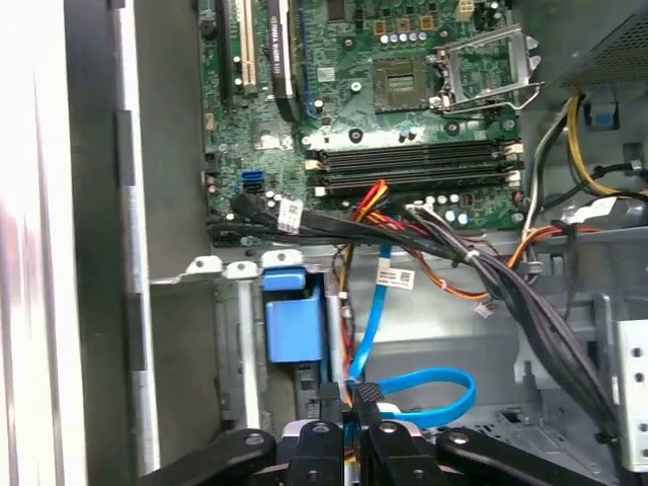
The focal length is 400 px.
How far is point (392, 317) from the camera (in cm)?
32.6
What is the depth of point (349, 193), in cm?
30.7
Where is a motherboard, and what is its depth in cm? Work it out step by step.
Pixel: (331, 96)
Edges: (205, 114), (515, 114)
Span in the image = 515 - 205 = 310 px
Physical span ≈ 24.3 cm
Distance from the camera = focal length * physical span / span in the image = 400 * 24.3 / 310 = 31.4 cm
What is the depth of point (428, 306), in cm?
32.4
